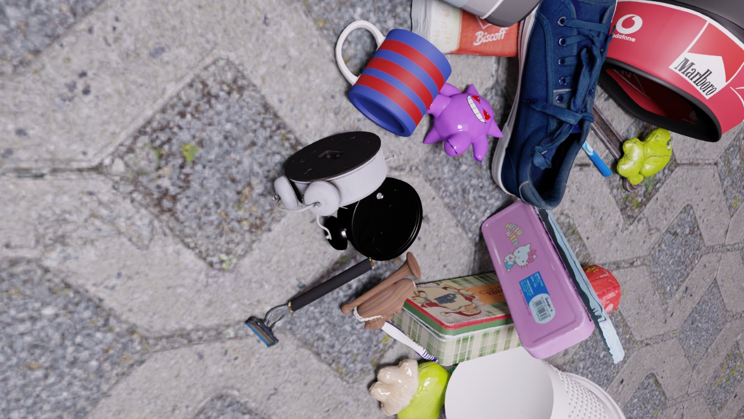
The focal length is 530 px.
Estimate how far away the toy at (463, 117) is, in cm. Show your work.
Endpoints: (425, 136), (502, 136)
Real span ~ 8.6 cm
Span in pixels = 502 - 425 = 77 px
Distance from the camera = focal length * real span / span in pixels = 530 * 8.6 / 77 = 59.2 cm
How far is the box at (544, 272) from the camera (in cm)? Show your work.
Endpoints: (537, 208), (614, 362)
Real span ~ 20.0 cm
Span in pixels = sqrt((614 - 537)**2 + (362 - 208)**2) = 172 px
Distance from the camera = focal length * real span / span in pixels = 530 * 20.0 / 172 = 61.6 cm
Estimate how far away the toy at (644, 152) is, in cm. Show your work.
Endpoints: (616, 170), (671, 136)
Real span ~ 9.6 cm
Span in pixels = sqrt((671 - 616)**2 + (170 - 136)**2) = 65 px
Distance from the camera = focal length * real span / span in pixels = 530 * 9.6 / 65 = 78.3 cm
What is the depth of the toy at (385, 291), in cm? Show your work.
Endpoints: (343, 313), (414, 255)
Real span ~ 10.1 cm
Span in pixels = sqrt((414 - 343)**2 + (313 - 255)**2) = 92 px
Distance from the camera = focal length * real span / span in pixels = 530 * 10.1 / 92 = 58.2 cm
